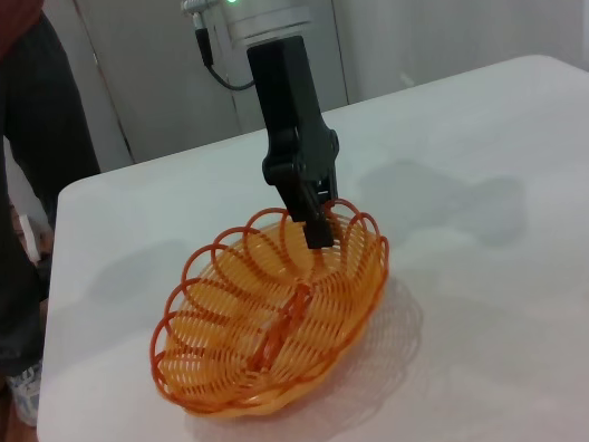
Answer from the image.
> quick check: the surface at [38, 226] or the surface at [572, 322] closer to cam?
The surface at [572, 322]
> How far away from the viewer does the surface at [364, 57] sit?
1.827 m
> Between the surface at [364, 57] and the surface at [437, 395], how far is it?
1.532 m
> how far away is the surface at [78, 48] from the surface at [38, 226]
0.590 m
> Tell me if the surface at [437, 395] is nearer to the camera than 0.68 m.
Yes
